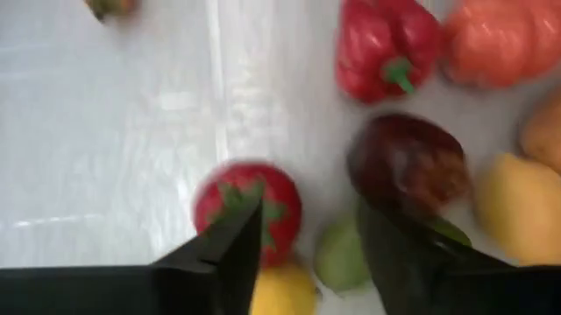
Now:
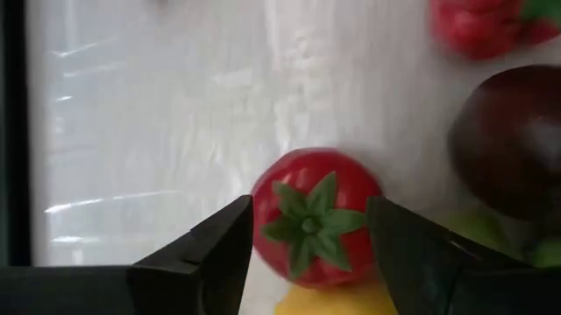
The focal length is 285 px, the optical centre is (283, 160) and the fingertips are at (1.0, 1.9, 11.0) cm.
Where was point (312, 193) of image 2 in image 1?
[248, 193]
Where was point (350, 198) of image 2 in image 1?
[278, 197]
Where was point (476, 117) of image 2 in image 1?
[364, 145]
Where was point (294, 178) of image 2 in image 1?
[234, 182]
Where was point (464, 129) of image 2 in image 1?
[355, 153]
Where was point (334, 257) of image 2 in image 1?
[269, 241]
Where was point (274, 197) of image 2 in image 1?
[220, 194]
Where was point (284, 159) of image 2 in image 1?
[230, 169]
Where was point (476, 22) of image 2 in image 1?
[360, 79]
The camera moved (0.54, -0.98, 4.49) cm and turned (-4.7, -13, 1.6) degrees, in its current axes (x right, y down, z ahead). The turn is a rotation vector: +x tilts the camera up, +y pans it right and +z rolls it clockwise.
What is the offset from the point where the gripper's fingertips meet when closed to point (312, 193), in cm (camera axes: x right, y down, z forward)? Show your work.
In image 1: (248, 193)
Lens distortion: small
Corrected for the turn = (248, 193) rotated by (4.7, 13, -1.6) degrees = (314, 169)
Shift in y = 169 - 193 = -24 px
Pixels from centre = 169 - 160 = 9 px
Depth = (focal length * move down - pixels from centre * move ahead) / shift = (285 * (-0.98) - 9 * 4.49) / (-24) = (-279.3 - 40.41) / (-24) = -319.71 / (-24) = 13.3 cm
Right of the camera = (x - centre x) * depth / focal length = (312 - 283) * 13.3 / 285 = 1.4 cm
Down from the camera = (y - centre y) * depth / focal length = (193 - 160) * 13.3 / 285 = 1.5 cm
Offset = (right, down, depth) - fingertips = (1.4, 1.5, 13.3) - (1.0, 1.9, 11.0) = (0.4, -0.4, 2.3) cm
Would closing now pinch that exact spot? no
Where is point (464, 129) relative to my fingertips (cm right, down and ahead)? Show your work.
In image 1: (355, 153)
Lens distortion: small
Corrected for the turn = (355, 153) rotated by (4.7, 13, -1.6) degrees = (429, 125)
Shift in x = 429 - 464 = -35 px
Pixels from centre = 429 - 283 = 146 px
Depth = (focal length * move right - pixels from centre * move ahead) / shift = (285 * 0.54 - 146 * 4.49) / (-35) = (153.9 - 655.54) / (-35) = -501.64 / (-35) = 14.3 cm
Right of the camera = (x - centre x) * depth / focal length = (464 - 283) * 14.3 / 285 = 9.1 cm
Down from the camera = (y - centre y) * depth / focal length = (129 - 160) * 14.3 / 285 = -1.6 cm
Offset = (right, down, depth) - fingertips = (9.1, -1.6, 14.3) - (1.0, 1.9, 11.0) = (8.1, -3.5, 3.3) cm
Would closing now pinch that exact spot? no
